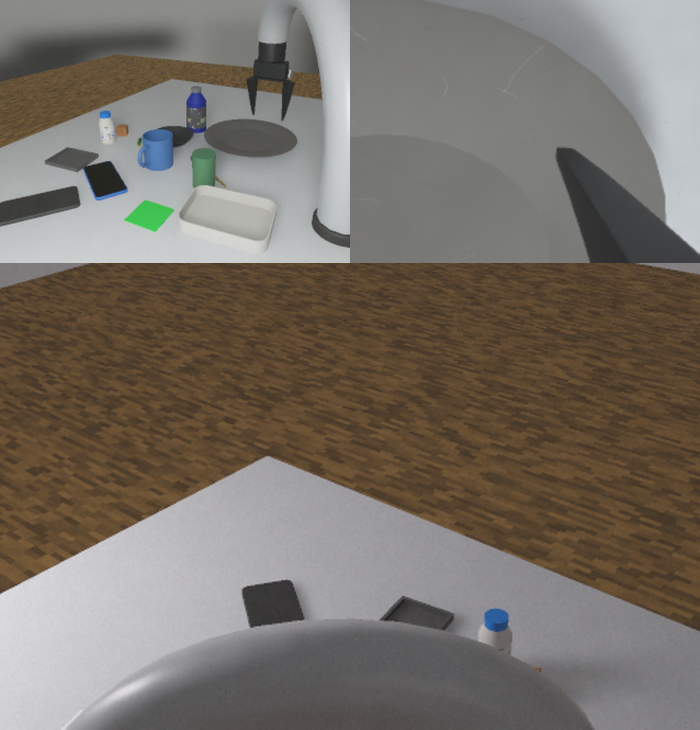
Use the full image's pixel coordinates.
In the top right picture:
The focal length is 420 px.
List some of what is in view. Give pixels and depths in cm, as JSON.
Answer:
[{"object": "plate", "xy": [404, 200], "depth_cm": 16.9}]

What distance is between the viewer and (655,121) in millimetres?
180

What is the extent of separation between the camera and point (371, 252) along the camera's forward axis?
0.18 m

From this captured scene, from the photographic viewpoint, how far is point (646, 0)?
6.19 inches

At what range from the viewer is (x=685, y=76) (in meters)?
0.17
